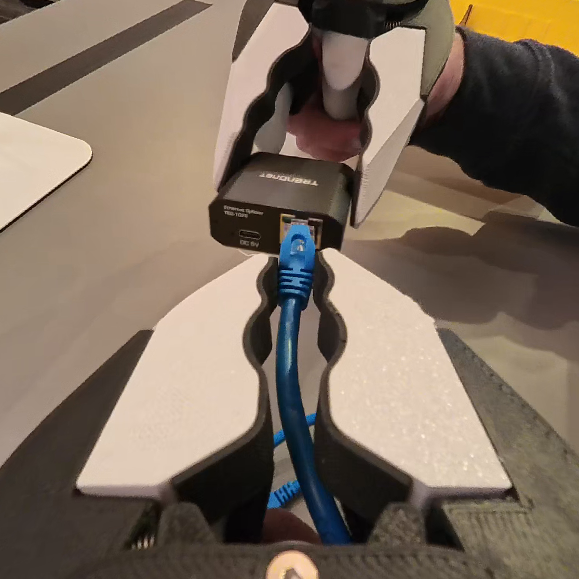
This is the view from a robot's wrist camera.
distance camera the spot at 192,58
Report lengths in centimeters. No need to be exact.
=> 55 centimeters
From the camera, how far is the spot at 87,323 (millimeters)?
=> 291 millimeters
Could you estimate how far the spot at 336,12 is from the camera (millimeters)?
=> 208 millimeters
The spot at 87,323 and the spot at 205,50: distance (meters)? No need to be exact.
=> 0.44 meters
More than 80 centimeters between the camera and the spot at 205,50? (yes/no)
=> No
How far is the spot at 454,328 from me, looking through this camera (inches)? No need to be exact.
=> 12 inches
